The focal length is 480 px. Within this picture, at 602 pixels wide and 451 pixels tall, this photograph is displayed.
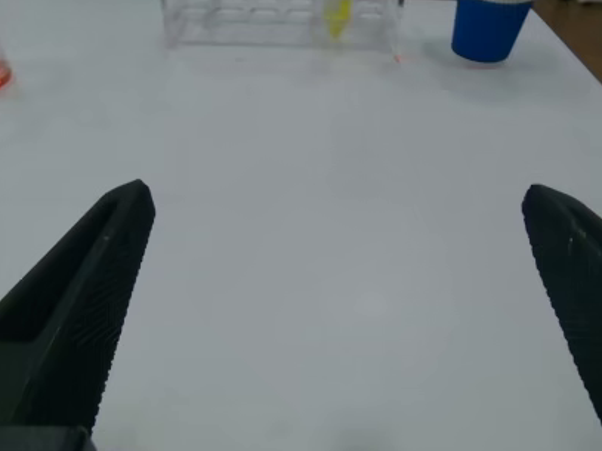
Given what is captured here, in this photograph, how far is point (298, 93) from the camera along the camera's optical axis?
1.436 feet

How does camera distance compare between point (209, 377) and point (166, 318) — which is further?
point (166, 318)

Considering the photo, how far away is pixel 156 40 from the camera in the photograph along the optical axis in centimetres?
50.8

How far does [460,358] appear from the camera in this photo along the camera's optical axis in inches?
9.86

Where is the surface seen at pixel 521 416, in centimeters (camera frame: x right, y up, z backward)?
(10.6, -9.2, -23.0)

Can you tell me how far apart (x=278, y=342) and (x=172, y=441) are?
6.9 centimetres

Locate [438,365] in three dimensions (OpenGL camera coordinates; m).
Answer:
(0.071, -0.072, -0.247)

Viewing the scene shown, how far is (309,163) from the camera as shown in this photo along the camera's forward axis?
0.364 metres

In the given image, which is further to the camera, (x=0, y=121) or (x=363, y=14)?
(x=363, y=14)

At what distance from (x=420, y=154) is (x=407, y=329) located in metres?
0.163

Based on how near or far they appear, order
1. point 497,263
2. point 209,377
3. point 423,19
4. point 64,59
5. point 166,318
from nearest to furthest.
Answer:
point 209,377, point 166,318, point 497,263, point 64,59, point 423,19

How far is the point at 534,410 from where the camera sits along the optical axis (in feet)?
0.761

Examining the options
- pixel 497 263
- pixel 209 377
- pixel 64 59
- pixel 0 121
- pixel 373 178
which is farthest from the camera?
pixel 64 59

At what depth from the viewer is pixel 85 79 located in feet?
1.465

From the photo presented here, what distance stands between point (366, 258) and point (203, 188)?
126mm

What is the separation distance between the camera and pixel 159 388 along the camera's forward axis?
0.768 ft

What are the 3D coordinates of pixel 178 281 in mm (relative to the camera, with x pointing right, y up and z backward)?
(-71, -33, -280)

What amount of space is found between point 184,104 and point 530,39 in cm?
39.1

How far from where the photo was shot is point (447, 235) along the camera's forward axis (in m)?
0.313

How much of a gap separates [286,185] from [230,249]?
2.79 inches

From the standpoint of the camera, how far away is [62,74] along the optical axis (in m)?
0.452

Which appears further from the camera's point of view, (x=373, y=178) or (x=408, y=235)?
(x=373, y=178)

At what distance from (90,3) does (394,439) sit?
1.933 ft
